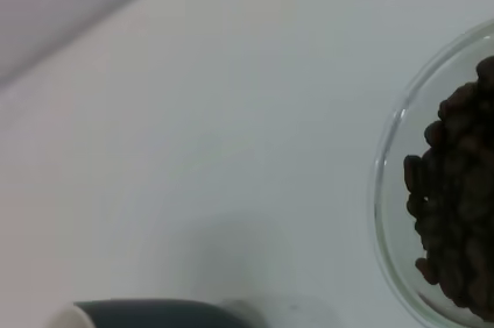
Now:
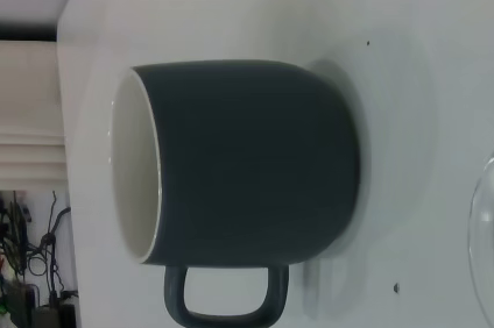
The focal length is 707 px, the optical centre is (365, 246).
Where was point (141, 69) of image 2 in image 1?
[86, 305]
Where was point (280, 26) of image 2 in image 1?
[201, 256]
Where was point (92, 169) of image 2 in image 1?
out of view
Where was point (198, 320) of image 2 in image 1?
out of view
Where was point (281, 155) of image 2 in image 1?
out of view
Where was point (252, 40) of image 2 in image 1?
[168, 255]
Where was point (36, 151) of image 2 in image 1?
out of view
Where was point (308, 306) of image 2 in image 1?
out of view
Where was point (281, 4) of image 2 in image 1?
[206, 238]
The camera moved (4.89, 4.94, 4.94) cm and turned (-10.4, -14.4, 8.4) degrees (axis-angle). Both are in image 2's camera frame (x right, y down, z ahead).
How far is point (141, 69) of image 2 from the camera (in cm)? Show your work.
Same point in image 1: (86, 305)
Lens distortion: small
With the camera's turn undone = (86, 305) rotated by (10.4, 14.4, -8.4) degrees = (278, 202)
Parallax in x = 278 - 141 = 137 px
Pixels from centre = 278 - 365 = -87 px
Depth = (focal length * move right - pixels from centre * move ahead) / parallax = (707 * 4.89 - (-87) * 4.94) / 137 = (3457.23 - (-429.78)) / 137 = 3887.01 / 137 = 28.4 cm
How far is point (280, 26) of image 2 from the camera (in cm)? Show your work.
Same point in image 1: (201, 256)
Lens distortion: small
With the camera's turn undone = (201, 256) rotated by (10.4, 14.4, -8.4) degrees = (374, 138)
Parallax in y = 138 - 26 = 112 px
Pixels from centre = 138 - 246 = -108 px
Depth = (focal length * move down - pixels from centre * move ahead) / parallax = (707 * 4.94 - (-108) * 4.94) / 112 = (3492.58 - (-533.52)) / 112 = 4026.1 / 112 = 35.9 cm
